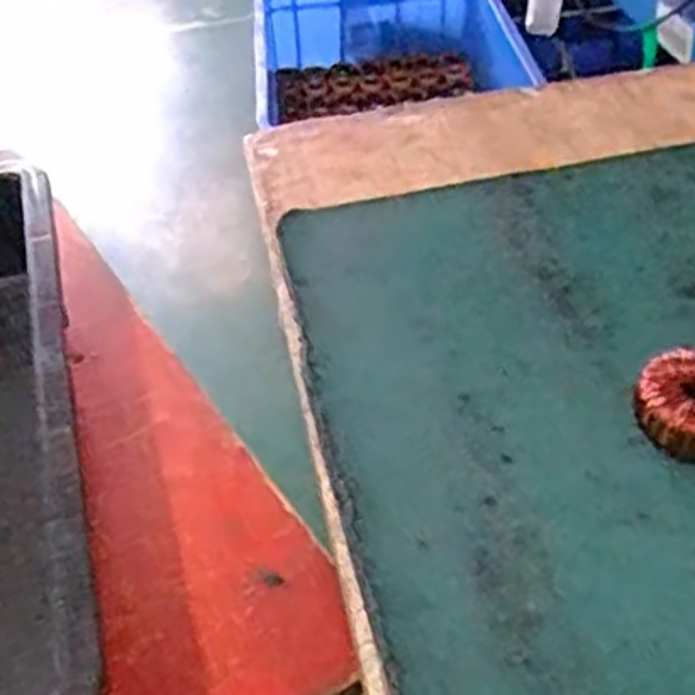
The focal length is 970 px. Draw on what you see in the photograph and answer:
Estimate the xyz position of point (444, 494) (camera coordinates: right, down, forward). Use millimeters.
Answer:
(41, 62, 421)

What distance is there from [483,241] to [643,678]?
0.266m

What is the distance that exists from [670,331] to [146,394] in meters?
0.275

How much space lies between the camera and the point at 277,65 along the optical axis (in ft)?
6.000

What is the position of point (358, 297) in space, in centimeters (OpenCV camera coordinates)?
(0.6, -2.7, 52.4)

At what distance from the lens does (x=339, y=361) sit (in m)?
0.489

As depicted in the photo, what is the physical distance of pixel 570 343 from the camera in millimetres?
493

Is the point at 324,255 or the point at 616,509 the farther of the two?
the point at 324,255

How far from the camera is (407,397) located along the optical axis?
468mm

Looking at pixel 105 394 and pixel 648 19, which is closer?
pixel 105 394

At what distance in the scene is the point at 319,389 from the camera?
471mm

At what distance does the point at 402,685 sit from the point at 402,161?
36.3 centimetres

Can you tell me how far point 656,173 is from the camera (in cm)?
59.4

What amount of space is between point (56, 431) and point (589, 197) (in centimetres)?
34.3

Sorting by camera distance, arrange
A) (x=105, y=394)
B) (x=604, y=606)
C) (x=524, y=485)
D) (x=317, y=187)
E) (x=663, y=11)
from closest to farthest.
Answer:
1. (x=604, y=606)
2. (x=524, y=485)
3. (x=105, y=394)
4. (x=317, y=187)
5. (x=663, y=11)

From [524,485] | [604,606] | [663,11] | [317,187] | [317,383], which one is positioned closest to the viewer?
[604,606]

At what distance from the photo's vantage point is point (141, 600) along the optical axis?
1.436ft

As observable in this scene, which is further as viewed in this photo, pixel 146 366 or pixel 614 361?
pixel 146 366

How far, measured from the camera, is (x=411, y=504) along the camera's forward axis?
0.417m

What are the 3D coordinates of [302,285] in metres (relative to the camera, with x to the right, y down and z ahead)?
(-0.025, -0.034, 0.531)

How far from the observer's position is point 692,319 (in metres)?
0.498

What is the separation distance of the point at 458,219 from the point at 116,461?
0.240 m

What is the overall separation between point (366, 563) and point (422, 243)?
0.222m
